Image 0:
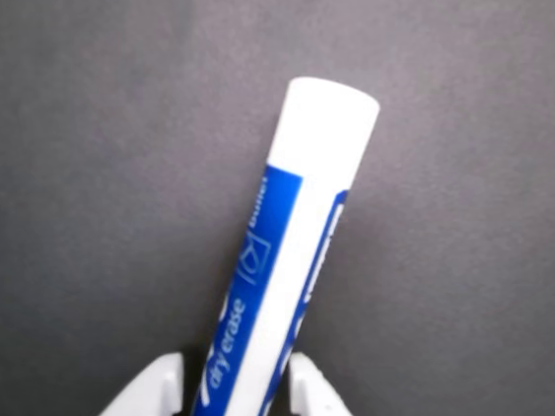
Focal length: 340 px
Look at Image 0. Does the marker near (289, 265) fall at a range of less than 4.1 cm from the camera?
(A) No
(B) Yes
A
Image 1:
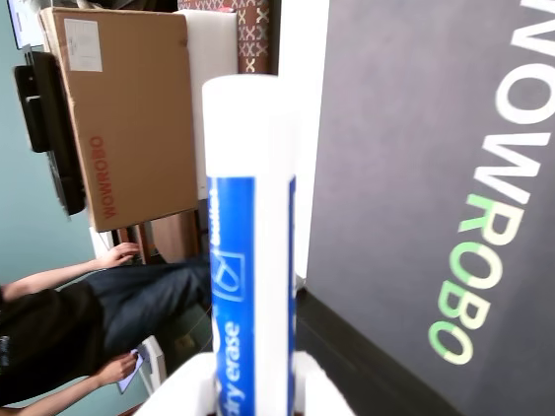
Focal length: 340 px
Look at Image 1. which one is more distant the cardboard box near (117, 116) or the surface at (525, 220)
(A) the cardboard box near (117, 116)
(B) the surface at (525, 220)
A
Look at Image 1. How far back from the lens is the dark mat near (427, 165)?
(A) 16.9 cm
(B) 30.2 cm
B
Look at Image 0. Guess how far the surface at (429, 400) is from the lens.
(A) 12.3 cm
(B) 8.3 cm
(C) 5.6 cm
B
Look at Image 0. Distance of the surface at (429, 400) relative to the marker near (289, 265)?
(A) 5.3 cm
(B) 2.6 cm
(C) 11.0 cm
A
